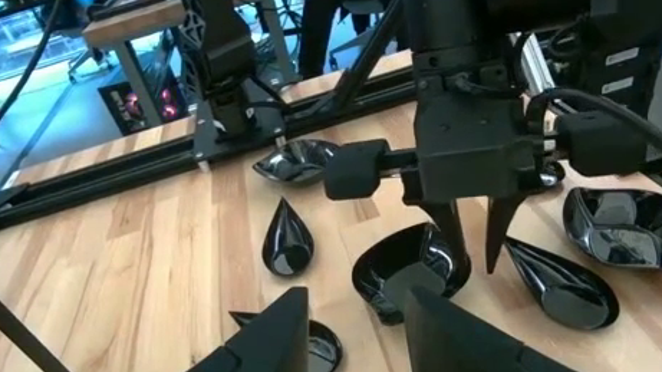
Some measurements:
The distance from the fingertips to the small round black dish at pixel 632,227 is 31.7 cm.
